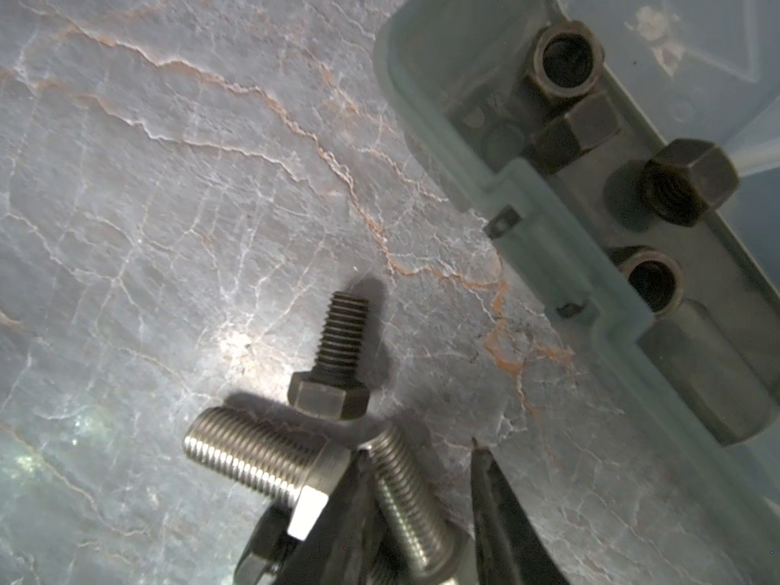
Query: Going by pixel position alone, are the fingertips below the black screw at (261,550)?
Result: No.
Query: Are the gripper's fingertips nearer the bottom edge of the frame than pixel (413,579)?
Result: No.
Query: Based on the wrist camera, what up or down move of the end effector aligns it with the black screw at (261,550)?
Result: From the hand camera's perspective, the black screw at (261,550) is offset from the gripper centerline by 2.3 cm down.
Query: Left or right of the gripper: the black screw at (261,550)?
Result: Relative to the end effector, the black screw at (261,550) falls on the left.
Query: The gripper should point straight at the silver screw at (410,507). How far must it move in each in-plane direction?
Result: To line the gripper up with the silver screw at (410,507), it should move 0.2 cm left and 1.3 cm down.
